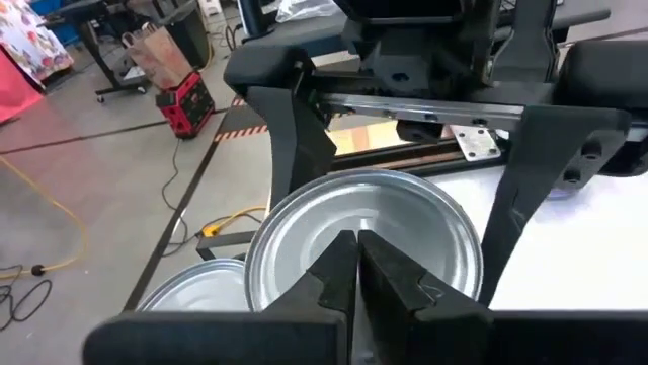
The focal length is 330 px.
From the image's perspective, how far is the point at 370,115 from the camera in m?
0.161

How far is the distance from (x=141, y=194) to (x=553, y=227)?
2432mm

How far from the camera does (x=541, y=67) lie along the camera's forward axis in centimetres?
39.0

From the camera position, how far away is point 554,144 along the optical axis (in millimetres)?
111

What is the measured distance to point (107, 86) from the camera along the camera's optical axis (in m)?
4.226

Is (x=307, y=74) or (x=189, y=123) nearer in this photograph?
(x=307, y=74)

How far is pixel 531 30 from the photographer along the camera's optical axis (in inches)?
15.49

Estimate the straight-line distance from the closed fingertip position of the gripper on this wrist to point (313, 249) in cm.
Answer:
2.1

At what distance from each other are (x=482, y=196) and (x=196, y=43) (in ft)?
13.224

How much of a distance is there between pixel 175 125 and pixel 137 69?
2.032 metres

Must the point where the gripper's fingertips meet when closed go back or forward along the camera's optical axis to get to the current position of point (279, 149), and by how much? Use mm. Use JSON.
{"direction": "forward", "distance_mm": 42}

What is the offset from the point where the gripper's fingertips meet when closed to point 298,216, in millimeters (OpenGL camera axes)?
(-22, 7, -22)

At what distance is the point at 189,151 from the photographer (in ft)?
8.357

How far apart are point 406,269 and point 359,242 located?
2.3 centimetres

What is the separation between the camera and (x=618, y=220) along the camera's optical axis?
380 mm

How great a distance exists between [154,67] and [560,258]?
275.9 centimetres

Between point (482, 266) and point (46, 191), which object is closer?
point (482, 266)

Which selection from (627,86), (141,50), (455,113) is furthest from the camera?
(141,50)

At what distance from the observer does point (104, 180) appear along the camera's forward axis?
8.238 ft

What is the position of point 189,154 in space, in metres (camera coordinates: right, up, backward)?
(-1.050, 0.240, -2.506)

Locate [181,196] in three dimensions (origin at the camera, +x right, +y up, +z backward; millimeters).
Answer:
(-944, -66, -2126)

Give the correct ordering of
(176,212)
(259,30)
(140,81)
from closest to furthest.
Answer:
(259,30), (176,212), (140,81)

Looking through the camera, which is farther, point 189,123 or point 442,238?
point 189,123

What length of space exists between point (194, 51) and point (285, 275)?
419.6cm

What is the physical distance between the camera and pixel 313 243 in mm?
125

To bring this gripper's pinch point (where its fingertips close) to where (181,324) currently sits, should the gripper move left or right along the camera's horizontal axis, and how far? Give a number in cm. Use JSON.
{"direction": "left", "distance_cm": 2.5}

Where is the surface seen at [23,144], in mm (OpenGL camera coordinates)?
(-3229, 442, -3457)
